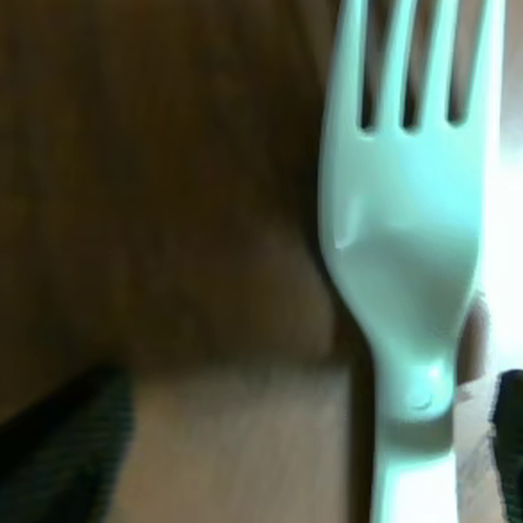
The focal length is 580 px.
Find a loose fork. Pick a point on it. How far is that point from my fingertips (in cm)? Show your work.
Where the fingertips would meet: pixel (307, 411), depth ≈ 9.5 cm
Loose fork: pixel (413, 238), depth ≈ 8.4 cm
Forward = object depth - fingertip depth = 8.4 - 9.5 = -1.1 cm
Right of the fingertips ≈ 1.5 cm
Down from the fingertips ≈ -2.9 cm
Distance = √(forward² + right² + down²) = √((-1.1)² + 1.5² + (-2.9)²) = 3.4 cm
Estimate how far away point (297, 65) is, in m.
0.081
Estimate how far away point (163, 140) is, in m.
0.083
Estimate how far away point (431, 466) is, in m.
0.102
